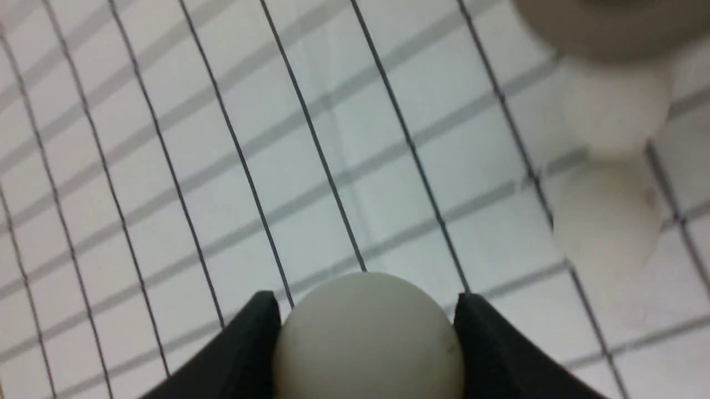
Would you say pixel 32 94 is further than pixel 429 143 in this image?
Yes

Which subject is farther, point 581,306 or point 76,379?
point 76,379

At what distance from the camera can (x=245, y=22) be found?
0.829 feet

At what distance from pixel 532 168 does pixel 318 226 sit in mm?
100

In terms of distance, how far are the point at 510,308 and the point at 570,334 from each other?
2.5 centimetres

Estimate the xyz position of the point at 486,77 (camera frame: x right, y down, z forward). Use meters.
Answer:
(0.055, -0.054, 0.213)

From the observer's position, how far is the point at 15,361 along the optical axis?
1.021ft

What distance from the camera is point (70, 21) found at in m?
0.291

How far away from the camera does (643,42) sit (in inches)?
6.92

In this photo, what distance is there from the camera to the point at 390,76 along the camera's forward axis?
228 millimetres

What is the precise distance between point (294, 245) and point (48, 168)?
0.558 ft

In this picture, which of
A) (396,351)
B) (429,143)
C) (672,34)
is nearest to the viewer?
(396,351)

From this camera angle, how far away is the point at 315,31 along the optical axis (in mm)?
239

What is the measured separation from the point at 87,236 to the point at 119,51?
0.107 metres

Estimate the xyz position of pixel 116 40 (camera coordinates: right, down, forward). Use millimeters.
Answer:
(-134, -92, 280)

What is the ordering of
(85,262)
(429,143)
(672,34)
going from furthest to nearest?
(85,262) > (429,143) > (672,34)

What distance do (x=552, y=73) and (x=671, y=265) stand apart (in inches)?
3.41

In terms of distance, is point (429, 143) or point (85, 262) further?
point (85, 262)

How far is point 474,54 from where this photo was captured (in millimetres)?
215

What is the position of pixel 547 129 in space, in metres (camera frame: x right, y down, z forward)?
(0.078, -0.031, 0.205)

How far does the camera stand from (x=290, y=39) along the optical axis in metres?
0.244

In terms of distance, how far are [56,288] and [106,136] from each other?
9.9cm

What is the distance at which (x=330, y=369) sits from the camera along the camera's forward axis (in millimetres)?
99
